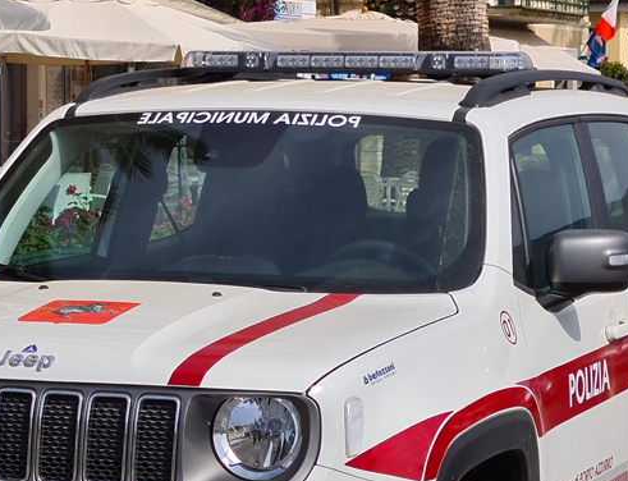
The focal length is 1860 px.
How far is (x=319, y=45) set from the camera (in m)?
22.3

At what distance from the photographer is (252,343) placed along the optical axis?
4.70 metres

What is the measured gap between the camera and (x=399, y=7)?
94.5ft

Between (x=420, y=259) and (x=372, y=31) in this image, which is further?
(x=372, y=31)

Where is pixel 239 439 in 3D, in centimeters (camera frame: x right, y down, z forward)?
(-18, 48, 453)

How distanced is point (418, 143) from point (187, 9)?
19728 mm

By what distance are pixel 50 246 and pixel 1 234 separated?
0.65 feet

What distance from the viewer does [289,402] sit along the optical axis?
452 centimetres

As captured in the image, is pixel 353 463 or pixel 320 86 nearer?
pixel 353 463

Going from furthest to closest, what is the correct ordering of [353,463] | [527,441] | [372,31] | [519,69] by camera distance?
[372,31] → [519,69] → [527,441] → [353,463]

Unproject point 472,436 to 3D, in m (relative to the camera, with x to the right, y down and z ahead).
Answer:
(0.42, 0.52, 4.96)

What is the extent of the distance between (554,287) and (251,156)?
3.32 ft

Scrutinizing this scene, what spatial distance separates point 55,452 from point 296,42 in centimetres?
1801

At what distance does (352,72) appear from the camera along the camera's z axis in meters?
6.58

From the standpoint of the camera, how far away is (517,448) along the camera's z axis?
530cm

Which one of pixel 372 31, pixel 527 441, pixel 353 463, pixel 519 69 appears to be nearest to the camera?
pixel 353 463

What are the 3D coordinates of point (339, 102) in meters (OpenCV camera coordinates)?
(0.08, -0.43, 5.95)

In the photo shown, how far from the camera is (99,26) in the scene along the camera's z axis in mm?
19579

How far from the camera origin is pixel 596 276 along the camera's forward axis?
560 cm

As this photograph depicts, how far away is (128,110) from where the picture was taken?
6158 millimetres

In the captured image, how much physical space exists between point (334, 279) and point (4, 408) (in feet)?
3.91

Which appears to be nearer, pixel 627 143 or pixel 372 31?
pixel 627 143

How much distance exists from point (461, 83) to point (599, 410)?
126 cm
